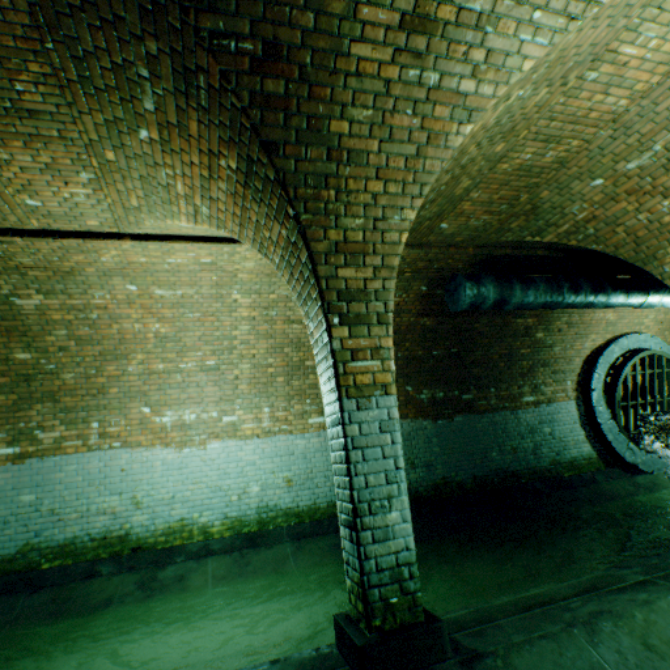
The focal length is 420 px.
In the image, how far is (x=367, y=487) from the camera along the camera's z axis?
2.95 metres

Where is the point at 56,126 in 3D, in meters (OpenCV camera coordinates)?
(-2.35, -1.75, 3.69)

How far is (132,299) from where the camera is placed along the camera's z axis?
667cm

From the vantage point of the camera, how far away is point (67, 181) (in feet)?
14.3

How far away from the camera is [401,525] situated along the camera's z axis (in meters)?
2.94

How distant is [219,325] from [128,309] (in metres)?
1.41

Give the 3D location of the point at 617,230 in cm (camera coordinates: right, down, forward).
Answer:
(372, -136, 548)

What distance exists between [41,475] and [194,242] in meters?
4.52

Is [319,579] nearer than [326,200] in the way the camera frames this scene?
No

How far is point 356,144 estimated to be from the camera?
311 centimetres

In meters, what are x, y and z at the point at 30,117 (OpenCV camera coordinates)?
(-2.48, -1.77, 3.57)

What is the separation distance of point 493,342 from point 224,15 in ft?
26.7

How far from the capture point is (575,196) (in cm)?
536

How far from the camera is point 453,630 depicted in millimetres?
3090

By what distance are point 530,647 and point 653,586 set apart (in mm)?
1516

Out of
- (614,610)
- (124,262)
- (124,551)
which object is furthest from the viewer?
(124,551)

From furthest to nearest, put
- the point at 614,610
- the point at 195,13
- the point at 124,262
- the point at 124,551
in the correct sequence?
the point at 124,551 > the point at 124,262 > the point at 614,610 > the point at 195,13

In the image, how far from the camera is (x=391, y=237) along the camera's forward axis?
3362 mm

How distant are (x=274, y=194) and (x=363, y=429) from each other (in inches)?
74.2

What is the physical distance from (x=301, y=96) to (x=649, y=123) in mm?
3754

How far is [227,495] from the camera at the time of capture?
7241mm

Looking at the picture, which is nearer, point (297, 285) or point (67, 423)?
point (297, 285)
